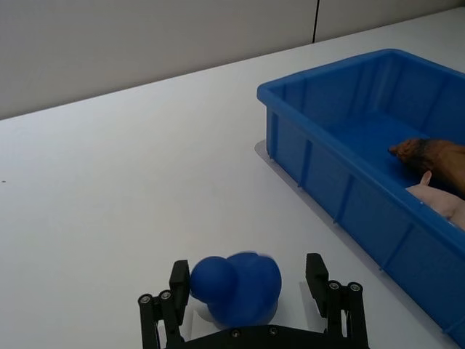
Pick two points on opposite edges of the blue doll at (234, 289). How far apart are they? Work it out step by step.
True size ≈ 5.2 cm
Edge pixels: (191, 294), (280, 285)
Apparent size = √((280 - 191)² + (294 - 285)²) = 89 px
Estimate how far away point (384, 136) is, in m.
0.30
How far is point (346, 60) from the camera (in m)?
0.28
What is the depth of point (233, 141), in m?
0.31
